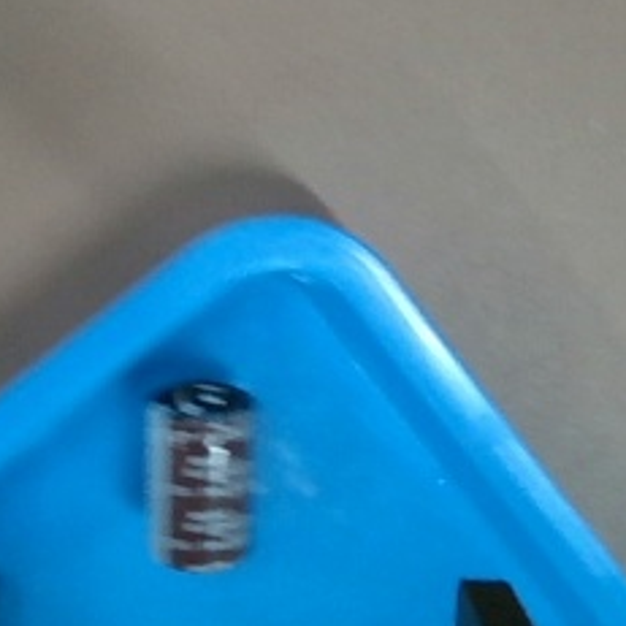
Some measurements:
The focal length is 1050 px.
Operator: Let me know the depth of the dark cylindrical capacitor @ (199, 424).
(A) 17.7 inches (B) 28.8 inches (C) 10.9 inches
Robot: C
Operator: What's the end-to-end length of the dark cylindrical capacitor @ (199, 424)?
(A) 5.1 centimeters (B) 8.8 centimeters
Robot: A
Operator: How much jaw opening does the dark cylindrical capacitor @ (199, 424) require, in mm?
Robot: 27 millimeters
